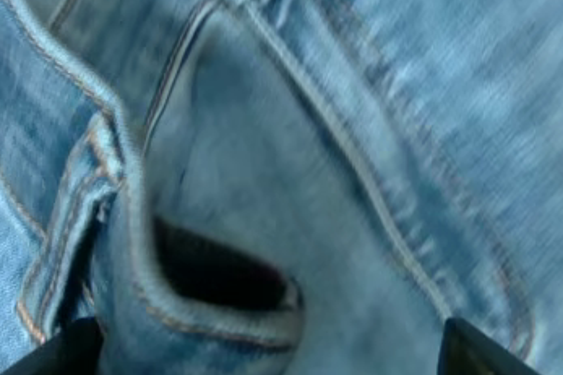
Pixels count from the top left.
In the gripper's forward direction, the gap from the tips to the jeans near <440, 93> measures 94 millimeters.
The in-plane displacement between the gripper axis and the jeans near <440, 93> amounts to 54 millimeters right and 16 millimeters up.
